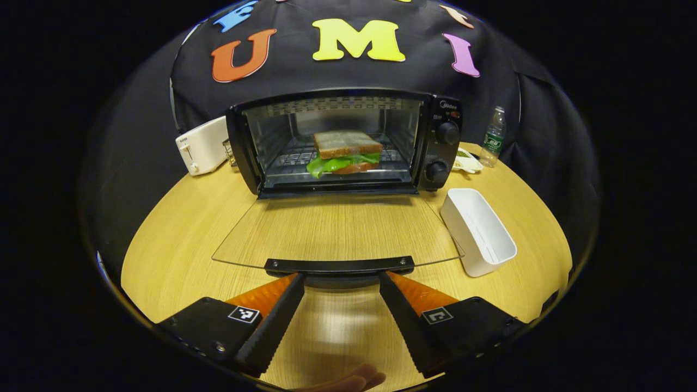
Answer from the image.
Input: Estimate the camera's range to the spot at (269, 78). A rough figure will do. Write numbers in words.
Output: forty-one centimetres
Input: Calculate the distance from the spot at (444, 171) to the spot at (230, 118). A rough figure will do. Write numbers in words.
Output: thirty-two centimetres
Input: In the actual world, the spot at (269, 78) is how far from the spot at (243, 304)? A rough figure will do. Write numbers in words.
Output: sixty-eight centimetres
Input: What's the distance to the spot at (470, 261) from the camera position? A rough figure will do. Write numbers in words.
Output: sixteen centimetres
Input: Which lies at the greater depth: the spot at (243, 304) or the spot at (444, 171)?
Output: the spot at (444, 171)
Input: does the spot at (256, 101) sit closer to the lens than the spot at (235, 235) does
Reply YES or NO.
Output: YES
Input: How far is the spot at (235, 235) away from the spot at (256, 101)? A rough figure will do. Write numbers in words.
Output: twenty-two centimetres
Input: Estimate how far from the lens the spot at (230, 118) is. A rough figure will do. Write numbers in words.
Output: seventeen centimetres
